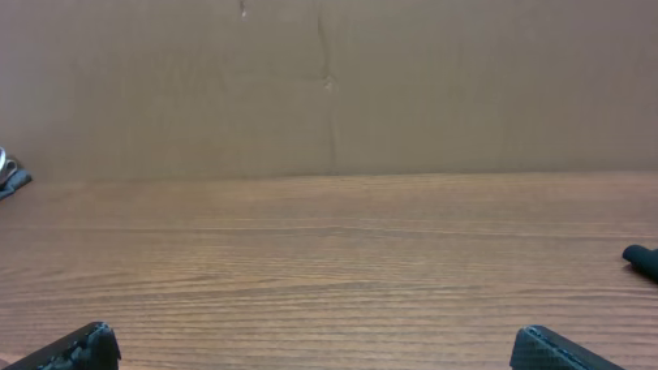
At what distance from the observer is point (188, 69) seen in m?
0.606

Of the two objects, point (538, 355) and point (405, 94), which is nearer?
point (538, 355)

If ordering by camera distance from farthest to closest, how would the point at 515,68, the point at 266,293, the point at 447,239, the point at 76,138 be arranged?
1. the point at 76,138
2. the point at 515,68
3. the point at 447,239
4. the point at 266,293

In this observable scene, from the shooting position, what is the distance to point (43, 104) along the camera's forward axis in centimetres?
66.5

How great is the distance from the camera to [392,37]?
55.3 cm

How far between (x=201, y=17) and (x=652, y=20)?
1.827 ft

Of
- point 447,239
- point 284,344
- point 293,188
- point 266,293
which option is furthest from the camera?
point 293,188

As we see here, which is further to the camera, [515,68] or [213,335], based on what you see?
[515,68]

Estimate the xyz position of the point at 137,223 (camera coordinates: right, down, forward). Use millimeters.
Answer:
(-261, 52, 563)

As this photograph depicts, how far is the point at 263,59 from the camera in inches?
23.13

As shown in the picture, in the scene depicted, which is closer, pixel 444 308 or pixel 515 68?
pixel 444 308

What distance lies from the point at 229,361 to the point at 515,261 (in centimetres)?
28.3

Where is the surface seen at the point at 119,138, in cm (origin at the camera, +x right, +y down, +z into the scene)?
(-34.2, -7.5, 67.5)

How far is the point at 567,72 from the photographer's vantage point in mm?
545

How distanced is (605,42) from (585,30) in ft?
0.093

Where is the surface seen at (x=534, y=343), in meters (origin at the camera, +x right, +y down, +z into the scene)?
(0.042, 0.033, 0.087)

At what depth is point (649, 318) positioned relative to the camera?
1.102ft

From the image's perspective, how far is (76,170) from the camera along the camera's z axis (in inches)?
28.22

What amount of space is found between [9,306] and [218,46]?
1.314 feet

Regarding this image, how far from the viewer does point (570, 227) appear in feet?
1.521

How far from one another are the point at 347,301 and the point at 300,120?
1.036 feet

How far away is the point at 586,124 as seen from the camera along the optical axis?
0.569 m

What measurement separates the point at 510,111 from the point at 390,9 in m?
0.209
